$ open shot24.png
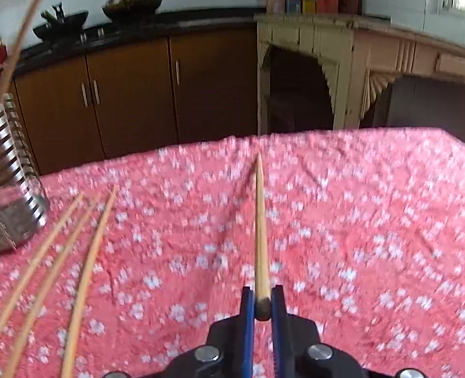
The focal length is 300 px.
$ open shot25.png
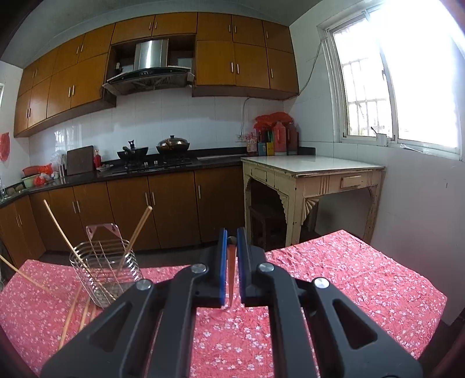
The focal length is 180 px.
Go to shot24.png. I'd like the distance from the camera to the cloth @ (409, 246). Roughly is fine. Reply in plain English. Close to 21 cm.
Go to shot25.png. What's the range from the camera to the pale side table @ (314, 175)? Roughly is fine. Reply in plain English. 70 cm or so.
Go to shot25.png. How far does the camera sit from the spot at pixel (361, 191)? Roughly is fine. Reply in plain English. The depth is 112 cm.
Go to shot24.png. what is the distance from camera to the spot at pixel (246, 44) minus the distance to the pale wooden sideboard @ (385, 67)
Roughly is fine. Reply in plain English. My estimate is 64 cm.
